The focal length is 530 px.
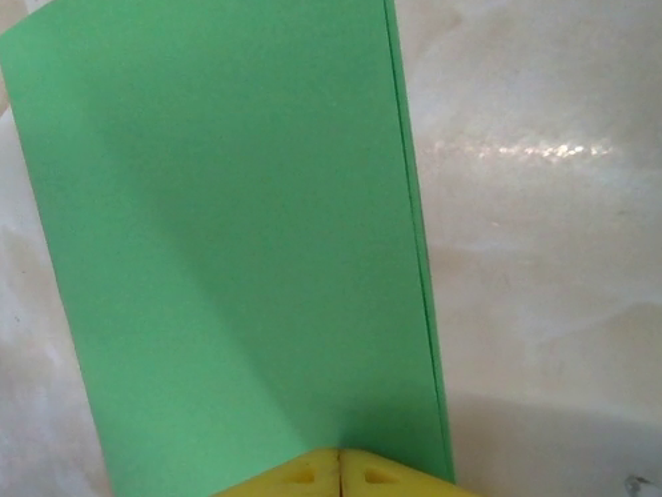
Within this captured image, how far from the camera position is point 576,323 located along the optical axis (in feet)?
0.212

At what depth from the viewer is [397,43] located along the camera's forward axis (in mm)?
71

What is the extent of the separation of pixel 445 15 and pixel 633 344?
1.83 inches

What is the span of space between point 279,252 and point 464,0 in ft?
0.154

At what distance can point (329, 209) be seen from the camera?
0.271 feet

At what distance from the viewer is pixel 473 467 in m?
0.077

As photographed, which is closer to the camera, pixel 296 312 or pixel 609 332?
pixel 609 332

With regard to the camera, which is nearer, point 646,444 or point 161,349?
point 646,444

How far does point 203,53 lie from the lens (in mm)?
91

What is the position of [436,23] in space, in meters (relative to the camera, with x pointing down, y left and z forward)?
(-0.028, -0.013, 0.068)

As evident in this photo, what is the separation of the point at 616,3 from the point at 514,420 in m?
0.053

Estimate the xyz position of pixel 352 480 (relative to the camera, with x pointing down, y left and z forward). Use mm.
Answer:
(34, -3, 75)

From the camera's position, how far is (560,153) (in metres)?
0.062

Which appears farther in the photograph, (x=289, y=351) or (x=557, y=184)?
(x=289, y=351)

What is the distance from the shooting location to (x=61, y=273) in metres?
0.132

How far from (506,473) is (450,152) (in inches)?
1.83

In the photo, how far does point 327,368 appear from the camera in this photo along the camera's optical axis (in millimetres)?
89

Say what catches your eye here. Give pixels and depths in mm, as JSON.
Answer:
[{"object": "table", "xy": [576, 220], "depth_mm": 63}]
